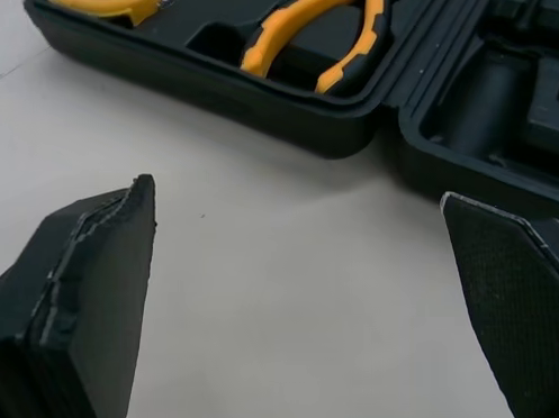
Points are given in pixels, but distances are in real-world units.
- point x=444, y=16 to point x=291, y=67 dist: 7.8 cm.
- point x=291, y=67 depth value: 21.6 cm.
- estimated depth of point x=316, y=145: 19.6 cm.
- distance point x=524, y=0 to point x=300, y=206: 15.0 cm.
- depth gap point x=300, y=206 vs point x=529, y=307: 11.5 cm.
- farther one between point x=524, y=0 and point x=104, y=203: Point x=524, y=0.
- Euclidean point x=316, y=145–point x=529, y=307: 13.7 cm.
